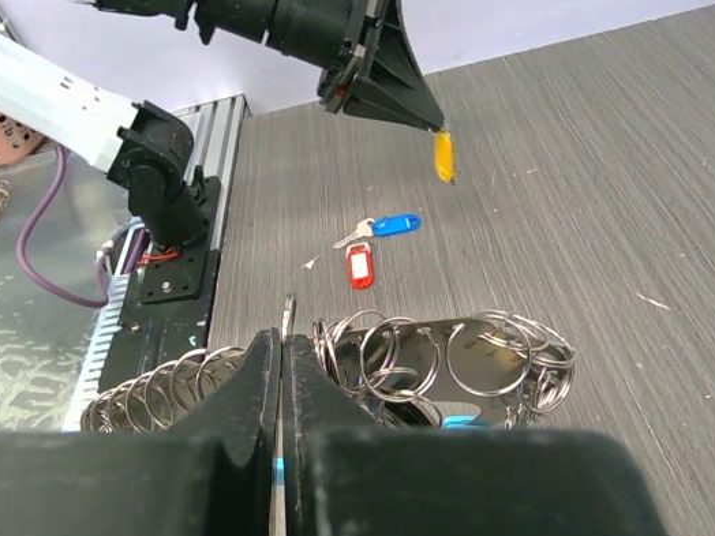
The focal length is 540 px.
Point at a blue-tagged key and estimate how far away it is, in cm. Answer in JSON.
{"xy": [389, 225], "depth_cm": 54.3}
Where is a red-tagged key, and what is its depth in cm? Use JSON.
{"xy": [359, 259], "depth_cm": 51.9}
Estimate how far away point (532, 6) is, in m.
0.70
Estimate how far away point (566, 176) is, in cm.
52.6
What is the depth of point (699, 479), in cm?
32.4
